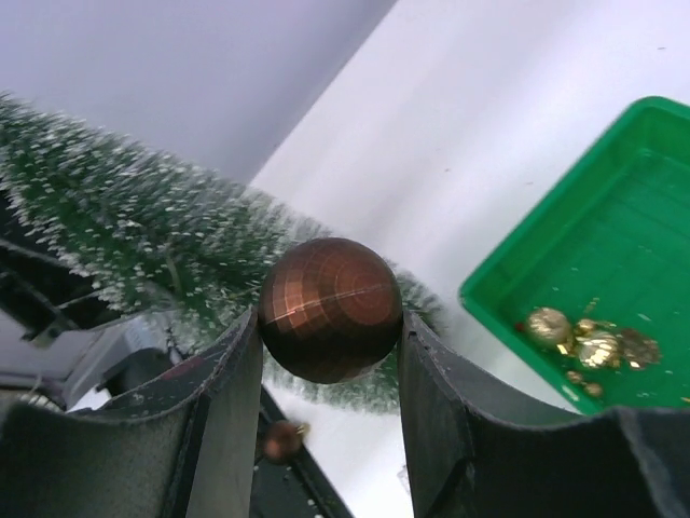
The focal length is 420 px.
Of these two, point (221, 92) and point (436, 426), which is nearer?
point (436, 426)

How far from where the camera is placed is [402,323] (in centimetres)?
14.0

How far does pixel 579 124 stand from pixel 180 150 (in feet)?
1.81

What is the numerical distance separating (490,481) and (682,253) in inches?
16.15

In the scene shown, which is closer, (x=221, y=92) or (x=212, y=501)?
(x=212, y=501)

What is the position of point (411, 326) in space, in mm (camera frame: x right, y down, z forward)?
(20, 19, 125)

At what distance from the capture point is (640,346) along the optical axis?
0.35m

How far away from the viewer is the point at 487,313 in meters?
0.37

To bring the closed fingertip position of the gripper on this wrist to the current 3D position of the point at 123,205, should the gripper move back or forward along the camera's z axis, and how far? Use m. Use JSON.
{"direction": "forward", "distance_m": 0.052}

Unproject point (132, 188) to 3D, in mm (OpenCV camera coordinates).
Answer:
(-102, -36, 201)

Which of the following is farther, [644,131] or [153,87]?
[153,87]

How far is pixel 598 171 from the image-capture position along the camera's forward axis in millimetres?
387

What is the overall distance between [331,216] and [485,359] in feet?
0.90

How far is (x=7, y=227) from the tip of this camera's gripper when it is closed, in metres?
0.20

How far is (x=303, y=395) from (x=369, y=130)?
1.202 ft

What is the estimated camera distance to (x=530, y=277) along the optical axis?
1.376 feet

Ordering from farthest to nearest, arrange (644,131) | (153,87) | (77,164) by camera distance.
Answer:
(153,87) > (644,131) > (77,164)

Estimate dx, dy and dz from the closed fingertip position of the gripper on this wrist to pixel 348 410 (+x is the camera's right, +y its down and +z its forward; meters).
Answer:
(0.008, 0.144, 0.319)

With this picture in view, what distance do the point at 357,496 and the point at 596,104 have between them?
0.48 metres

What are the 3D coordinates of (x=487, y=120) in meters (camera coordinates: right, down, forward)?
(0.172, -0.171, 0.505)

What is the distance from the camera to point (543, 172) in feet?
1.48

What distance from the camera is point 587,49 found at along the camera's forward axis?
1.554ft

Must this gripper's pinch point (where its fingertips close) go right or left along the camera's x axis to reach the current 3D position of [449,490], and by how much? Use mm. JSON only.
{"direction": "right", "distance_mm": 23}

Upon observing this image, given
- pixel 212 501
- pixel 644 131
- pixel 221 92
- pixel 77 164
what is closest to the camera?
pixel 212 501

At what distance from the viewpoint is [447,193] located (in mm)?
500

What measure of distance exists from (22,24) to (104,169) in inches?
16.87

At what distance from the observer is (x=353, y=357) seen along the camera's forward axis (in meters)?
0.13
